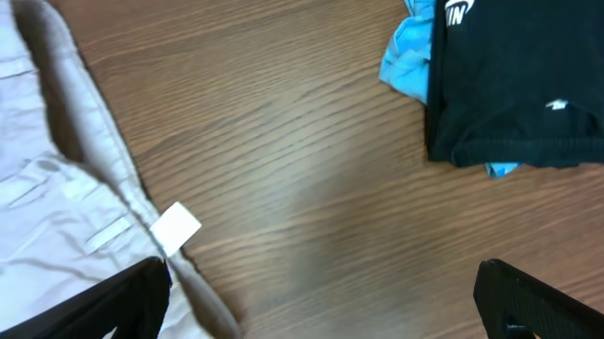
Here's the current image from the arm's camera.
Suppose the image is rotated so its right edge becomes the top edge. Would the white logo be above or below the white tag at pixel (178, 228)?
(A) above
(B) below
A
Would tapping the white tag at pixel (178, 228) from the right move it closer to the middle of the image?
(A) yes
(B) no
B
